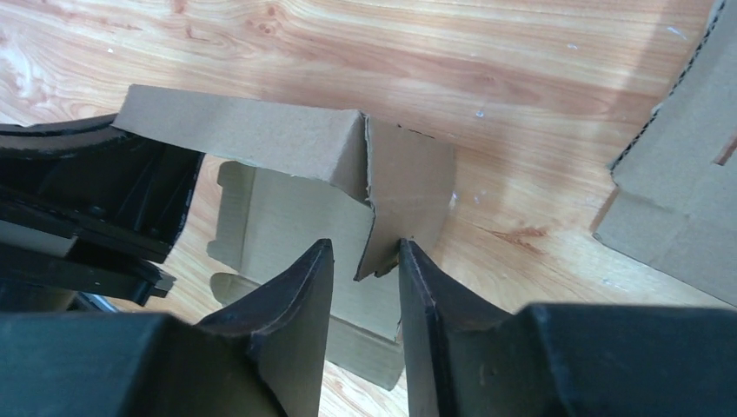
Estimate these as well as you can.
Relative to my gripper, is the cardboard at (x=668, y=223) on the left or the right?
Answer: right
